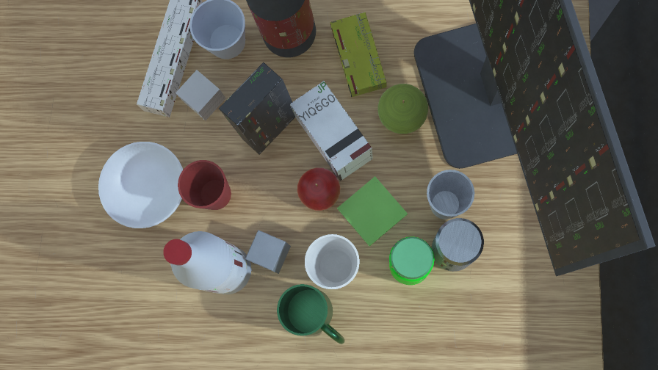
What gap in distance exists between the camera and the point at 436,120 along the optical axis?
4.044ft

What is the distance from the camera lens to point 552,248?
3.370 feet

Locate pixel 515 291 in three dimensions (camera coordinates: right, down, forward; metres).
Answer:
(0.281, 0.161, 1.187)

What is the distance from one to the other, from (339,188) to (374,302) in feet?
0.59

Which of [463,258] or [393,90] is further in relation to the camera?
[393,90]

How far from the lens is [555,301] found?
118.0cm

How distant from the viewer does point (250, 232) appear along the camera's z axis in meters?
1.23

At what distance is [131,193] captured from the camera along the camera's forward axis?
1.25 meters

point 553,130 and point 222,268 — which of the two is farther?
point 222,268

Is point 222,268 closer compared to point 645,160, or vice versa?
point 222,268

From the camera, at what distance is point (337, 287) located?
111.7 cm

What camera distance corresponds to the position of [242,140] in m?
1.26

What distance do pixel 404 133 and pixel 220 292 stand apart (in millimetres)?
365

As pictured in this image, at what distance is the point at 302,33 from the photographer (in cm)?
120.8

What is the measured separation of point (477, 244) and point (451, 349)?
0.19m

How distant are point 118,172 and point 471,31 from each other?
0.60 m

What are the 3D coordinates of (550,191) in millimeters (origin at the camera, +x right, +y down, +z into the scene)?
(269, 8, 958)
